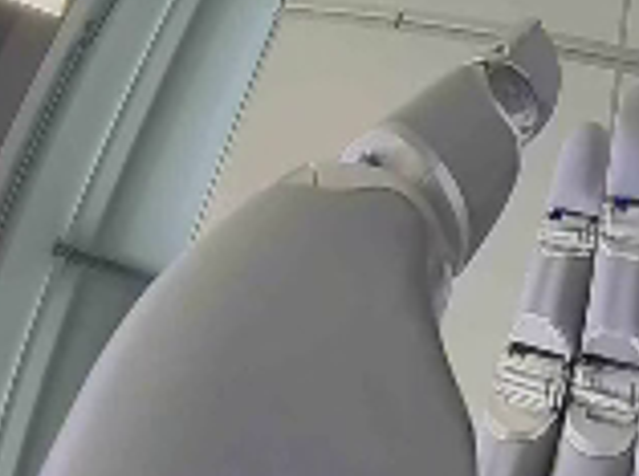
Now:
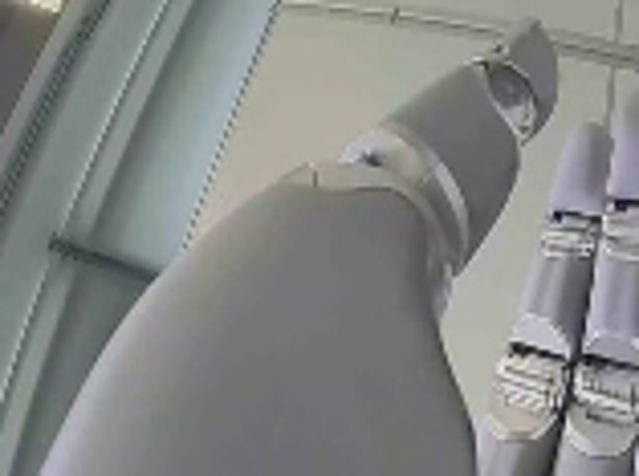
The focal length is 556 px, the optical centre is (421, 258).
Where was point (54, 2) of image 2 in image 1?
[58, 6]
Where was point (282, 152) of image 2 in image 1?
[286, 157]
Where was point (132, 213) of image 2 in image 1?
[135, 217]
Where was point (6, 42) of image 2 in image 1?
[9, 47]
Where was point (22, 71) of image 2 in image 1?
[26, 76]
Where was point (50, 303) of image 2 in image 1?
[54, 307]
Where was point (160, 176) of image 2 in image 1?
[164, 181]
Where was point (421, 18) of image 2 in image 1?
[425, 22]
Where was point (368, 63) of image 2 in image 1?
[372, 67]
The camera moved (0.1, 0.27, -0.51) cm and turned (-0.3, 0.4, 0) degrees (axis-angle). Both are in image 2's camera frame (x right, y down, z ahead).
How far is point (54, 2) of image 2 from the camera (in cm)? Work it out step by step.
Match in image 1: (58, 6)
Lens distortion: too large to triangulate
Depth ≈ 119.8 cm
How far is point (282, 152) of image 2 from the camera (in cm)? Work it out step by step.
Match in image 1: (286, 157)
Lens distortion: too large to triangulate
Depth ≈ 125.1 cm
